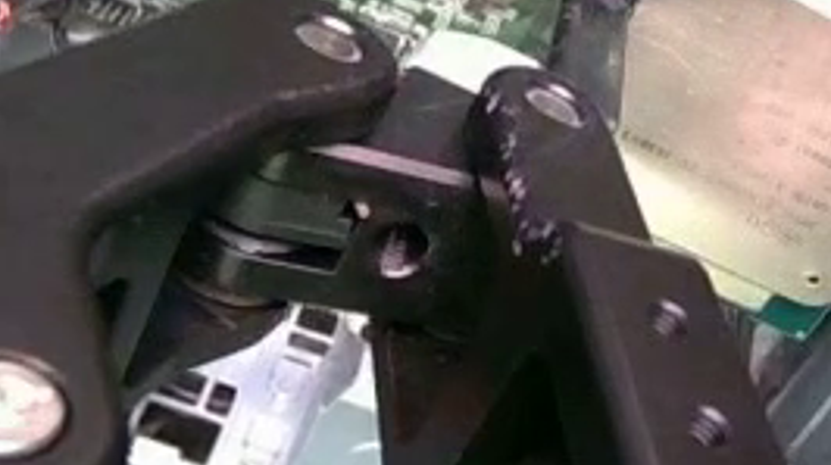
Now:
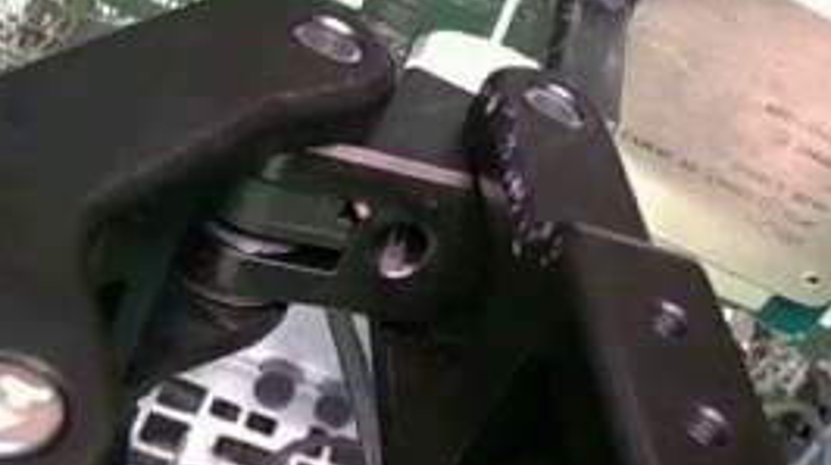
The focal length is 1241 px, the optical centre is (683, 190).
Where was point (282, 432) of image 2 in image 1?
hidden
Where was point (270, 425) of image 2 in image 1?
hidden
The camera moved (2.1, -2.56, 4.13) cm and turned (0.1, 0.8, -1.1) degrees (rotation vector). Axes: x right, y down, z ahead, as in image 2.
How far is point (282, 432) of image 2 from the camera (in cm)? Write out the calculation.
Same point in image 1: hidden, so can't triangulate
Depth ≈ 32.9 cm
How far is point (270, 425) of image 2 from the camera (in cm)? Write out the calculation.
Same point in image 1: hidden, so can't triangulate
Depth ≈ 32.9 cm
